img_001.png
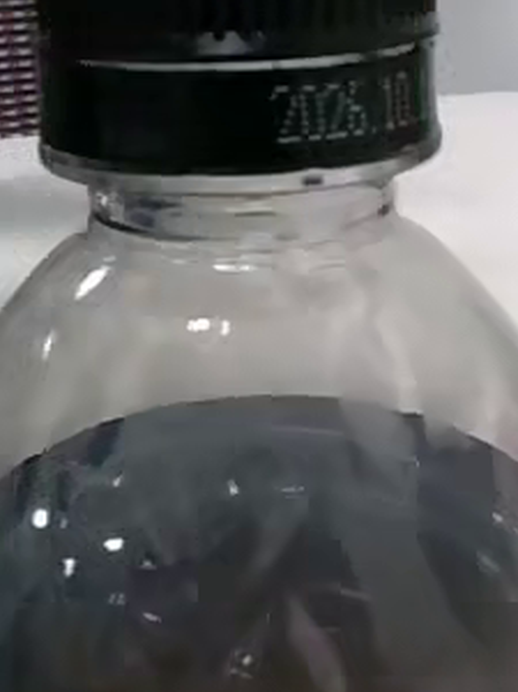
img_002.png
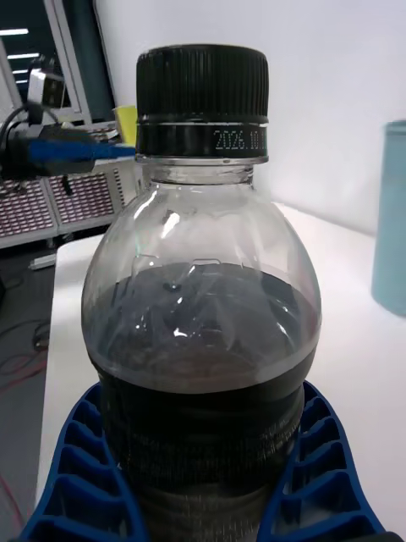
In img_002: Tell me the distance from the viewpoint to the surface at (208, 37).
It's about 108.8 centimeters away.
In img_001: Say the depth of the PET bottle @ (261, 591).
Close to 7.7 centimeters.
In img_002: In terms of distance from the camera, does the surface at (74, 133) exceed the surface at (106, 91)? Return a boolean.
False
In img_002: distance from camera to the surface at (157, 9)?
Close to 146.3 centimeters.
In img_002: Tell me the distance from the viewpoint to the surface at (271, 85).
About 84.1 centimeters.
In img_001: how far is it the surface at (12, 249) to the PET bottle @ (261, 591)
~51.2 centimeters
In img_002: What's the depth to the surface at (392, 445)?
I'd estimate 26.9 centimeters.
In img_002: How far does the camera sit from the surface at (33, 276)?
288.1 centimeters from the camera.
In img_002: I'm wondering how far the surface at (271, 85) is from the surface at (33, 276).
Looks like 266.0 centimeters.
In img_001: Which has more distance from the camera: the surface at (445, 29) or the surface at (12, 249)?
The surface at (445, 29), I'd say.
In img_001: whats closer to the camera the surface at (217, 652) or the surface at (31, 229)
The surface at (217, 652) is nearer.
